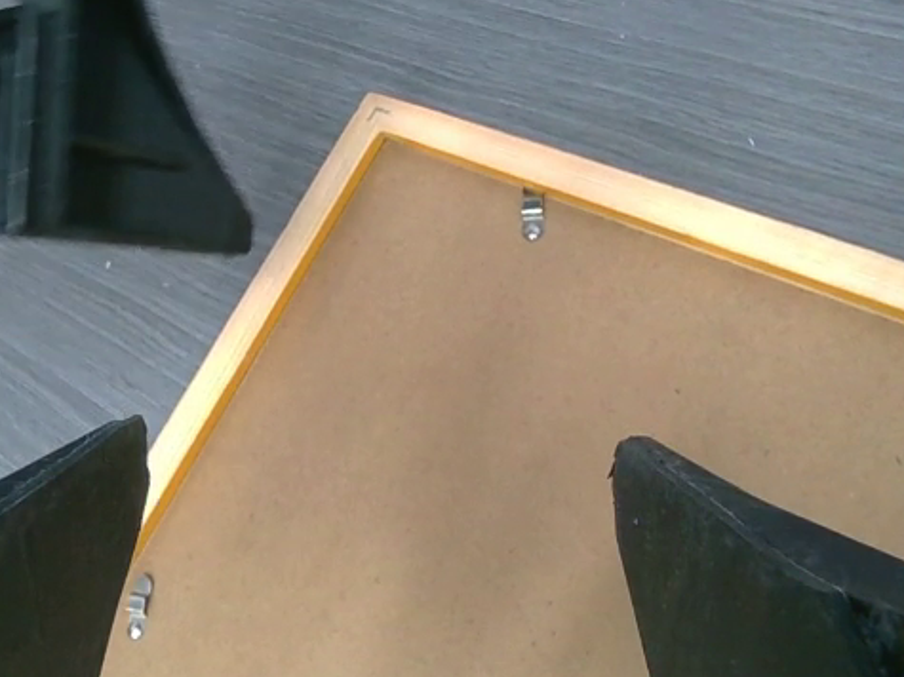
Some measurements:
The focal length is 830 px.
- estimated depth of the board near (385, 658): 268 millimetres
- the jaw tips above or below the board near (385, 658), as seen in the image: above
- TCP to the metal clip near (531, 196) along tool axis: 160 millimetres
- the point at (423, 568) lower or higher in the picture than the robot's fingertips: lower
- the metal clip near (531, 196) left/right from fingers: right by 54 millimetres
